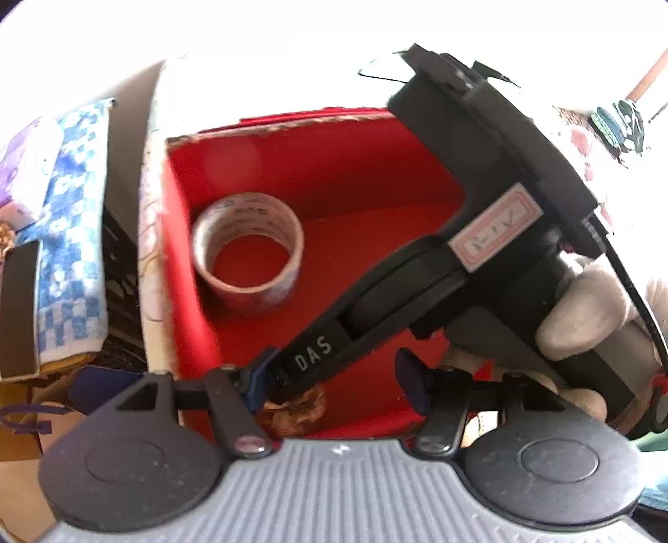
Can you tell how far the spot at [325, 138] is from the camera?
20.0 cm
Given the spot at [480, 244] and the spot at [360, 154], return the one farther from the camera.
The spot at [360, 154]
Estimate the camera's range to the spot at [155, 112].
33.0 cm
